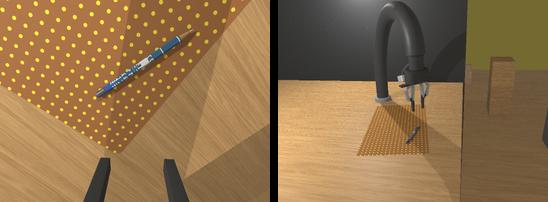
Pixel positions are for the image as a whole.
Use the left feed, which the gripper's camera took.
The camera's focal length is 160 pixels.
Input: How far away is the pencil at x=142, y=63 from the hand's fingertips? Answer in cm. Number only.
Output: 12.8
